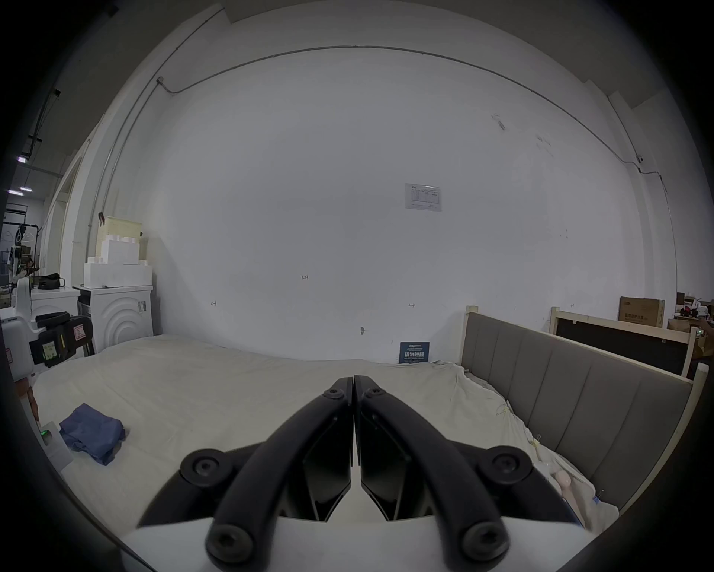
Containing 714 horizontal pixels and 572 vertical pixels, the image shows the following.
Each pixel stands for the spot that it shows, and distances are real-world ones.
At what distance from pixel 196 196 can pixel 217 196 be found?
22.9 centimetres

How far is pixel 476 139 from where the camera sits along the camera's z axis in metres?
1.110

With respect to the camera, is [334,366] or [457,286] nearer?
[334,366]

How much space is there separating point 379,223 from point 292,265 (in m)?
0.545

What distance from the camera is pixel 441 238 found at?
3.755ft

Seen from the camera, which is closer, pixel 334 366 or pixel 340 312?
pixel 334 366

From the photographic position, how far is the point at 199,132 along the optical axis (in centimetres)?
115.6

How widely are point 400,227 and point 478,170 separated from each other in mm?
709

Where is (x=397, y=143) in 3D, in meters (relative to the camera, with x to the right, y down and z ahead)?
(0.252, -0.910, 1.131)

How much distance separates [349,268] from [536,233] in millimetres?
1338

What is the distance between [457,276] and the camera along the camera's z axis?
114.7 centimetres

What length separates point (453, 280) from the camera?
45.21 inches

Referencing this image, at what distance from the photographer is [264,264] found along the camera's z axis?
1170 millimetres

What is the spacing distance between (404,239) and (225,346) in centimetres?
131.4

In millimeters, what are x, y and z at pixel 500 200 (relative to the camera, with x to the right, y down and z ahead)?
(947, -571, 1122)

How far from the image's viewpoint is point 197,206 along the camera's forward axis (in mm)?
1172

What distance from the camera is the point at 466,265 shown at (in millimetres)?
1144

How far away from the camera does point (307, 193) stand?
115.5 cm

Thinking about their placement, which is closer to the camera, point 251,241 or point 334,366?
point 334,366

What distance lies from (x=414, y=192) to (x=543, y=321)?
1299mm

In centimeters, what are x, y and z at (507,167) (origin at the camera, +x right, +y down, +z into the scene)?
(107.9, -85.9, 110.8)
